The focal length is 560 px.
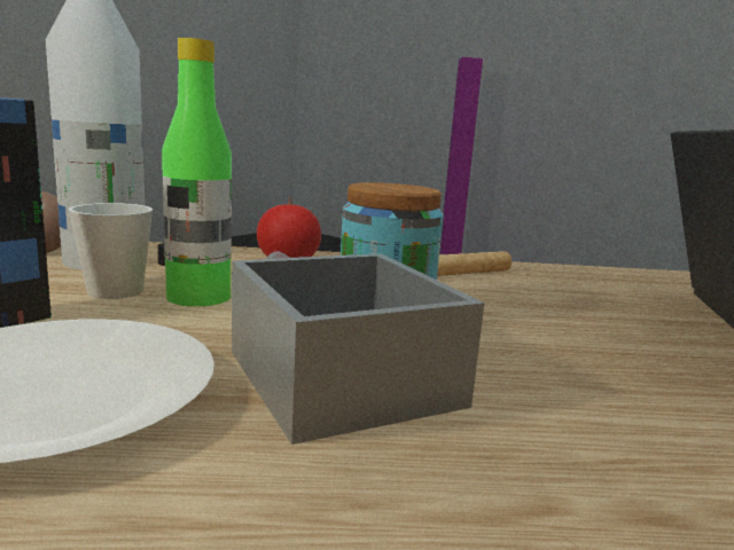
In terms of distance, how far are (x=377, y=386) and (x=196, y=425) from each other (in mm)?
105

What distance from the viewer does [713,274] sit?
1.914 ft

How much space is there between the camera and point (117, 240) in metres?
0.501

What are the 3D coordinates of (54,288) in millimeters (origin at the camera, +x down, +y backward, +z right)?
(13, -539, -300)

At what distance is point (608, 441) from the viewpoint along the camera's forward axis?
33.0 cm

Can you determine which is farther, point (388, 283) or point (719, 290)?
point (719, 290)

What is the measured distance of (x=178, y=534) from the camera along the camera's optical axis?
0.235 meters

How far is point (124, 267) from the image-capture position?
0.513 meters

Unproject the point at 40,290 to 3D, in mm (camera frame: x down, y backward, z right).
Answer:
(12, -451, -262)

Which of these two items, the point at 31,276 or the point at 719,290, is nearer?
the point at 31,276

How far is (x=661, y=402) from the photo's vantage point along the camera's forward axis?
385mm

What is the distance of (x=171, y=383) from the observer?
1.124 ft

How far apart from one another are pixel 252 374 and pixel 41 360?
0.466 feet

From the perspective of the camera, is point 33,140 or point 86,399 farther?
point 33,140

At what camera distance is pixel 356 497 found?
0.265 meters

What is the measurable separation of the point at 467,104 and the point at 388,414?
270.4cm

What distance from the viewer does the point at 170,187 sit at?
0.491m

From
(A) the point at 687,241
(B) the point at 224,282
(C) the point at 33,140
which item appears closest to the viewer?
(C) the point at 33,140

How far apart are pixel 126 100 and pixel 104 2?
0.313 ft

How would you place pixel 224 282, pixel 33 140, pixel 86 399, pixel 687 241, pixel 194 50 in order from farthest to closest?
1. pixel 687 241
2. pixel 224 282
3. pixel 194 50
4. pixel 33 140
5. pixel 86 399

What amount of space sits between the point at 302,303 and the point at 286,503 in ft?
0.620

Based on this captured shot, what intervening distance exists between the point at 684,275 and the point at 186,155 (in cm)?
66.6

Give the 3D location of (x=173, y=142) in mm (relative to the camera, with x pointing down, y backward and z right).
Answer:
(-114, -482, -166)
